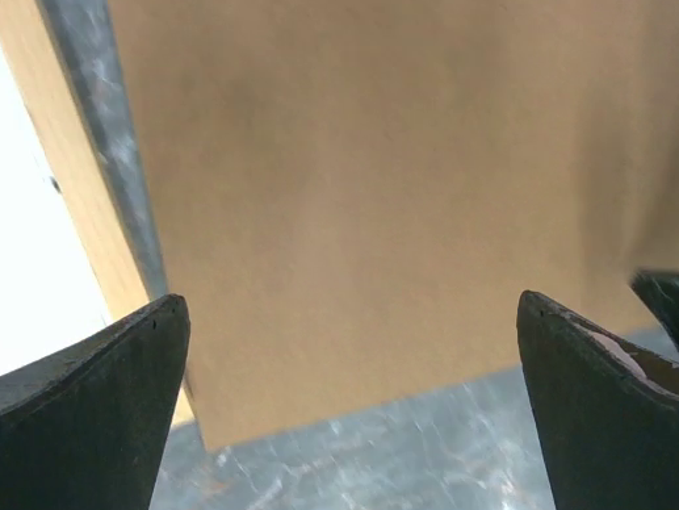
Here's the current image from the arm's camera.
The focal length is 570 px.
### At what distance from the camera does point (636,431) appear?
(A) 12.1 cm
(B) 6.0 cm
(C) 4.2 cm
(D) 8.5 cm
D

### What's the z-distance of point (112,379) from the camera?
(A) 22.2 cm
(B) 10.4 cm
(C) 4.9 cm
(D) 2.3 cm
B

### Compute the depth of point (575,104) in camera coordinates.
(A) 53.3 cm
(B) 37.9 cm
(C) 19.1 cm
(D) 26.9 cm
D

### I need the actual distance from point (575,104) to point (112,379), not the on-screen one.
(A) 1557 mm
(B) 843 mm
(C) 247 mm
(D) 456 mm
C

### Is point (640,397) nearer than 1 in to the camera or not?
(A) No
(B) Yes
A

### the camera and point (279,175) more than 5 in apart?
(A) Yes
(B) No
A

